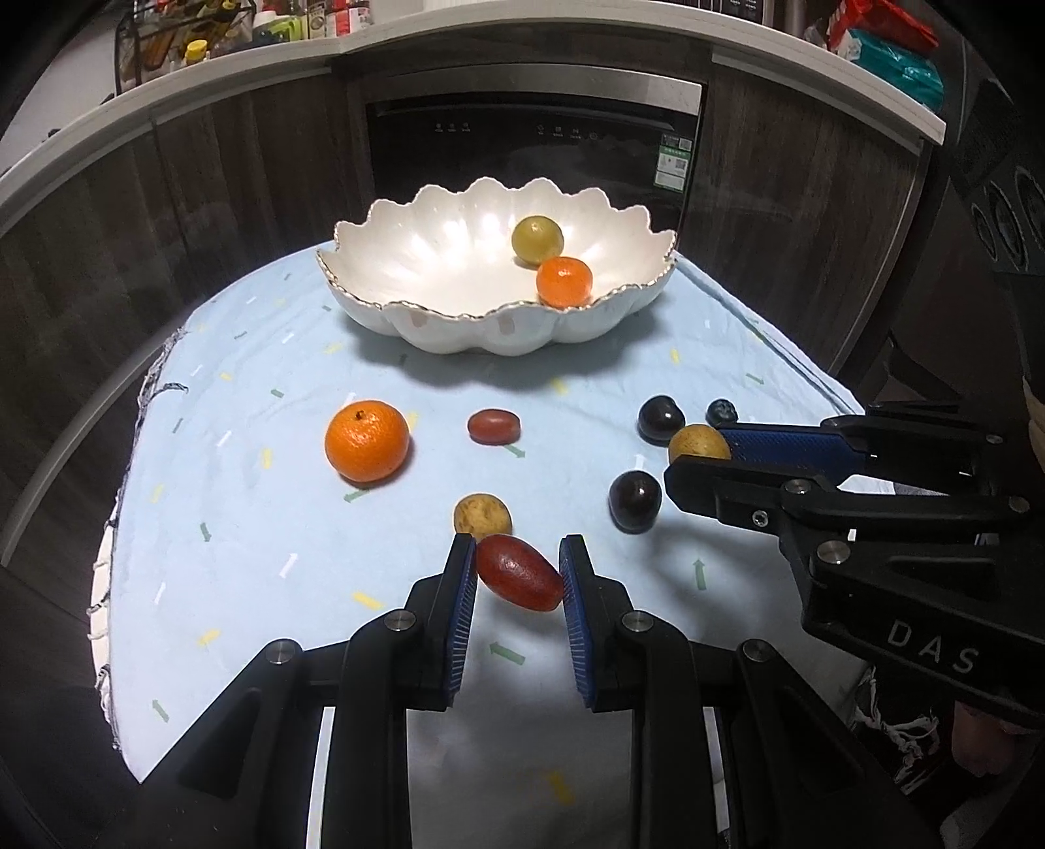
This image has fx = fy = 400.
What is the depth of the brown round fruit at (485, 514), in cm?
18.2
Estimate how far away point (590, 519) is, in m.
0.194
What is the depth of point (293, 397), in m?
0.248
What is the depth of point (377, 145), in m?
0.578
